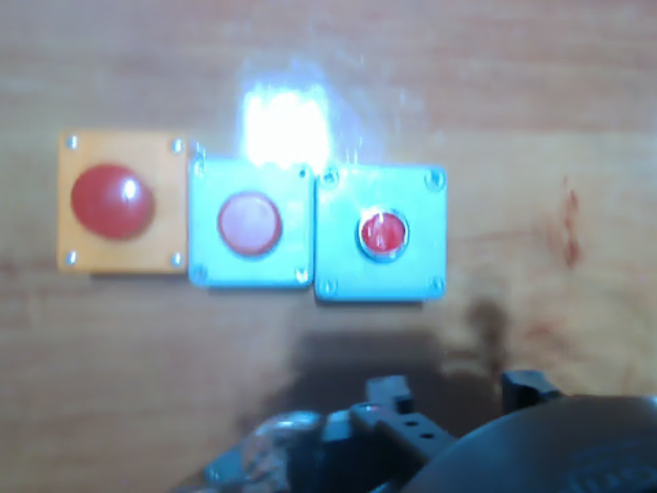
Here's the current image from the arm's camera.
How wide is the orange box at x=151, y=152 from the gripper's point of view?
7.1 centimetres
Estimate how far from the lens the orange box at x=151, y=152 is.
35.6 centimetres
